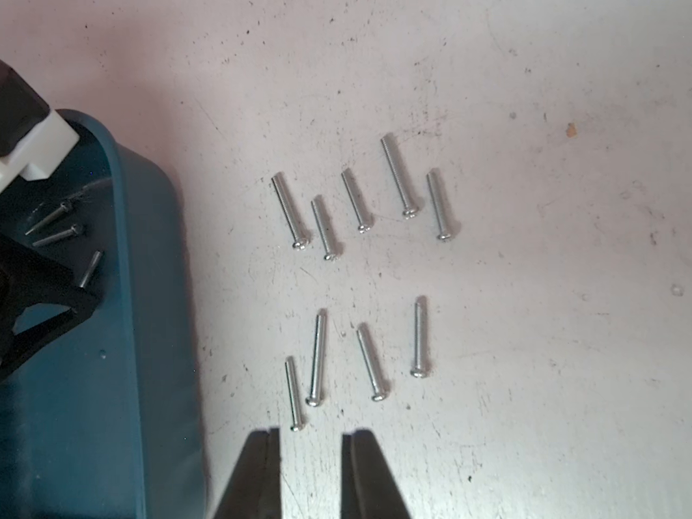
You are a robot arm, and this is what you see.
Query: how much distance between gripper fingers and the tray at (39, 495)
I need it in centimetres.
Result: 28.3 centimeters
